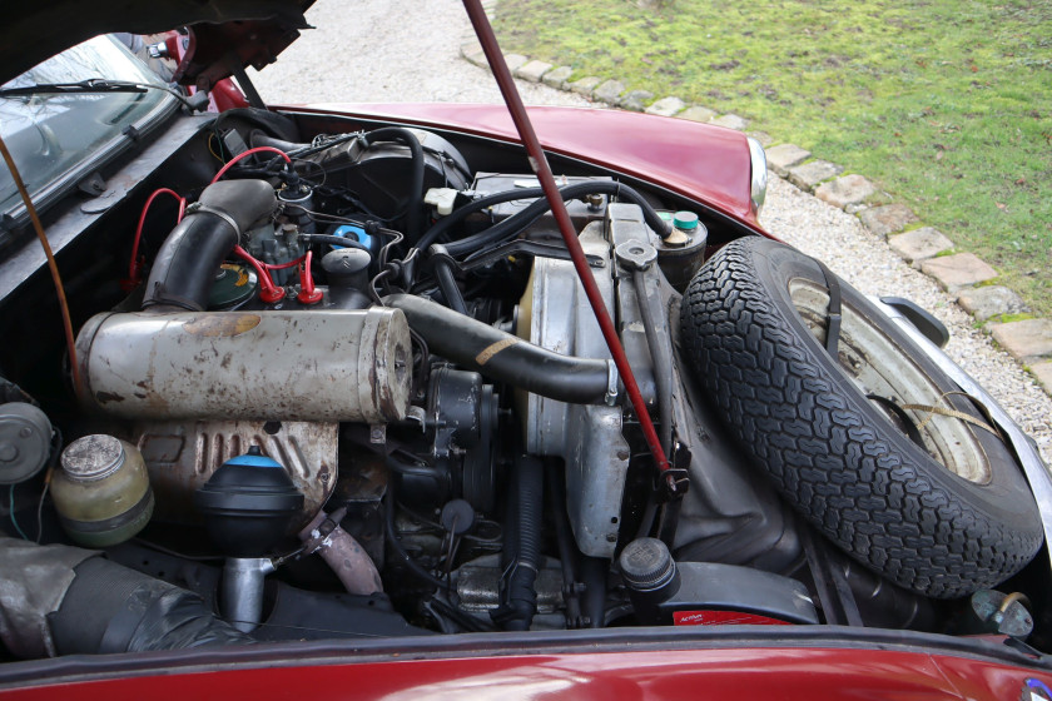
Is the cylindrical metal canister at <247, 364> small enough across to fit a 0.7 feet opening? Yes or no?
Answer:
Yes.
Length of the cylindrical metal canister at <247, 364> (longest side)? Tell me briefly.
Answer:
Estimated 1.3 feet.
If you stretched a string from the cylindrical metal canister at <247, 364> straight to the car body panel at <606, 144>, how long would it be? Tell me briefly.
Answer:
Around 3.3 feet, point to point.
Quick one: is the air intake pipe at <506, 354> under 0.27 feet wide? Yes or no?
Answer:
Yes.
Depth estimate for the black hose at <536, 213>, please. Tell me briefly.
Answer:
Somewhere near 5.0 feet.
